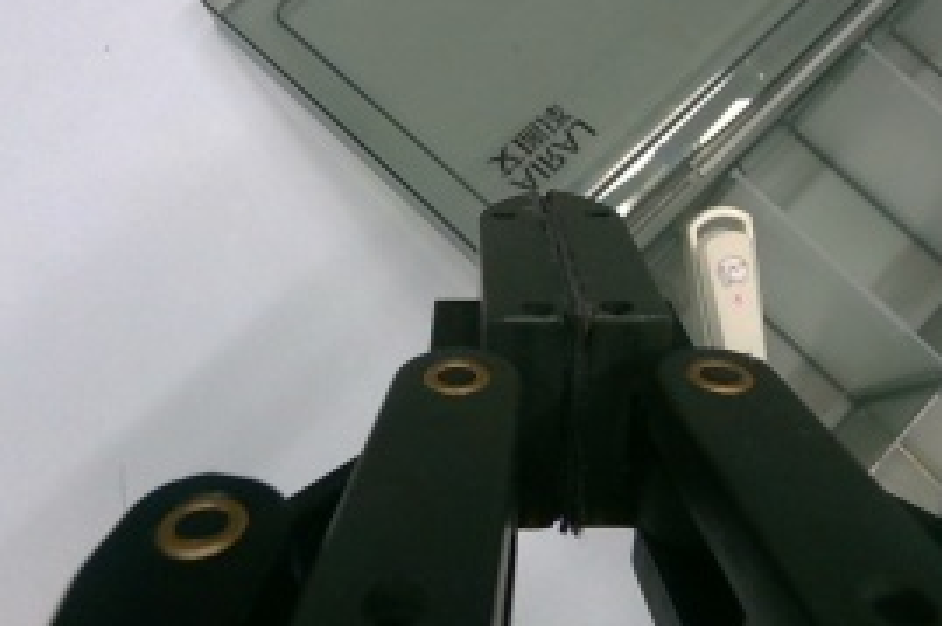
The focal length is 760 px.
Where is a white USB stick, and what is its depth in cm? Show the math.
Location: (719, 232)
Edges: (690, 288), (759, 281)
Apparent span = √((759 - 690)² + (288 - 281)²) = 69 px
True span ≈ 1.5 cm
Distance from the camera = focal length · true span / apparent span = 760 · 1.5 / 69 = 16.5 cm
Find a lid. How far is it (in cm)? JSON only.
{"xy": [534, 22], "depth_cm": 22.1}
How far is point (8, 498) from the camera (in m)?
0.180
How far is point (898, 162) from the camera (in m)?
0.194
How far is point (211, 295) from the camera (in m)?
0.196
